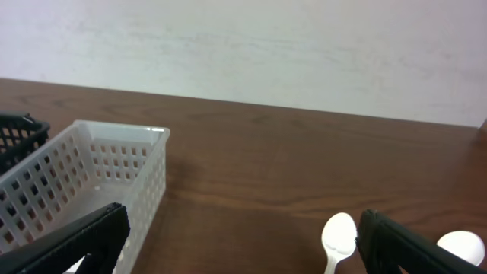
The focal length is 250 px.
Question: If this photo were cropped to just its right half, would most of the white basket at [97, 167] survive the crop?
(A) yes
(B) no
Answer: B

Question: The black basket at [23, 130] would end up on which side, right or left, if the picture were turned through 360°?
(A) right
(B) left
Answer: B

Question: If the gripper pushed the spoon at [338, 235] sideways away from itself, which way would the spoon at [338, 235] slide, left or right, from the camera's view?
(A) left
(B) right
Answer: B

